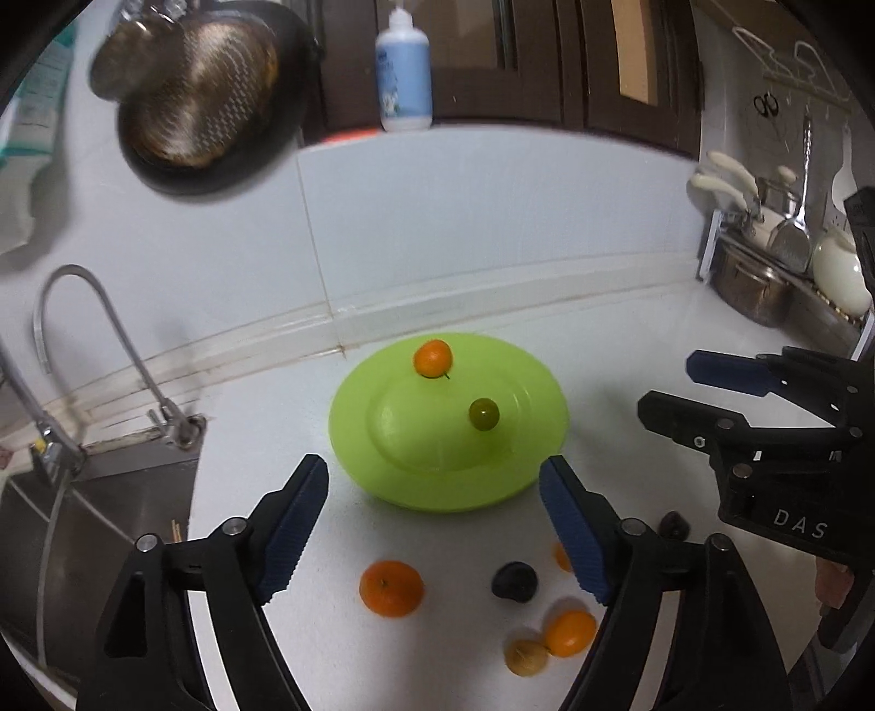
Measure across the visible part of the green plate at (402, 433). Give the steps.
Actual span ≈ 21.4 cm
Edges: (330, 434), (567, 410)
Apparent span = √((567 - 330)² + (434 - 410)²) = 238 px
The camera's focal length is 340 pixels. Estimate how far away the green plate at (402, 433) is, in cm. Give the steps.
Depth = focal length · actual span / apparent span = 340 · 21.4 / 238 = 30.6 cm
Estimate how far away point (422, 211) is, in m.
0.352
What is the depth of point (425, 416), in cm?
31.5
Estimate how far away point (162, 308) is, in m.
0.312
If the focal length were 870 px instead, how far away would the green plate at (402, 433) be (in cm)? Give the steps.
Depth = focal length · actual span / apparent span = 870 · 21.4 / 238 = 78.2 cm
